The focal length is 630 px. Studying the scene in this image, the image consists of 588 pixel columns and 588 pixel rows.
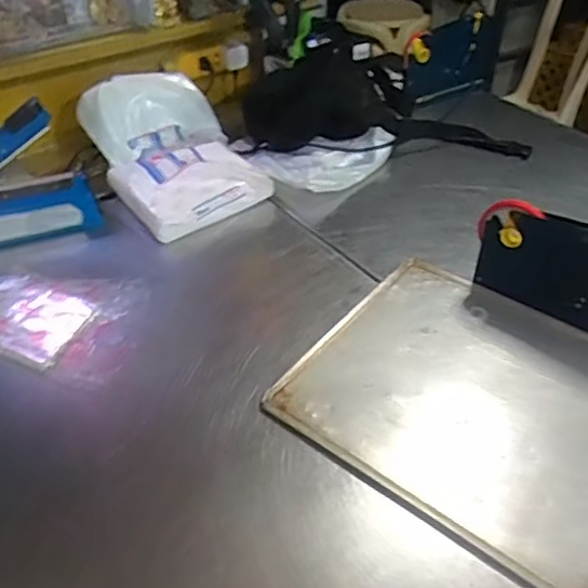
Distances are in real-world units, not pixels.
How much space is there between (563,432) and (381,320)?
251 millimetres

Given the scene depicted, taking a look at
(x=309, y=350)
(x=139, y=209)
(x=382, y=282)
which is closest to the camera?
(x=309, y=350)

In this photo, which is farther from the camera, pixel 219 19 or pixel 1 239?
pixel 219 19

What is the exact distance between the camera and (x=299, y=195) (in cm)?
101.6

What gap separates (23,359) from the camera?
30.16 inches

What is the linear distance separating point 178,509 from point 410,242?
51.7 centimetres

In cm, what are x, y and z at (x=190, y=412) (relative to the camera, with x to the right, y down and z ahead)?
(-11.7, 13.4, 71.5)

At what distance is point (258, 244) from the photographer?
932 millimetres

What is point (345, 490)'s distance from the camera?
0.627 meters

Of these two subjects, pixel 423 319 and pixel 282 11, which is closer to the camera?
pixel 423 319

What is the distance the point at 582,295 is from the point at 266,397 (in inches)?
15.61

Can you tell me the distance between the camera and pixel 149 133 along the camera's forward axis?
1102 millimetres

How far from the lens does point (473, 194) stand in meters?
1.030

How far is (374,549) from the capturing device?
585mm

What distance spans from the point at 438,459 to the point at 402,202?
1.565 feet

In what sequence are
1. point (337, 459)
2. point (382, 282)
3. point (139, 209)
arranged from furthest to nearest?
point (139, 209)
point (382, 282)
point (337, 459)

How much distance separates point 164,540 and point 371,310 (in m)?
0.385

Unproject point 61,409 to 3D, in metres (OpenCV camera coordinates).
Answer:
(-0.267, 0.132, 0.721)

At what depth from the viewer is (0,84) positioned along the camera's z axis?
1.053 metres

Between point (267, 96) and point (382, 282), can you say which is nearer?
point (382, 282)

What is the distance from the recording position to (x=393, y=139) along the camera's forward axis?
1090mm

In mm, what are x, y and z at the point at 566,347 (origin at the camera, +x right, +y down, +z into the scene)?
(331, 65, 764)

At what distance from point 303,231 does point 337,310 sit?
0.586 feet
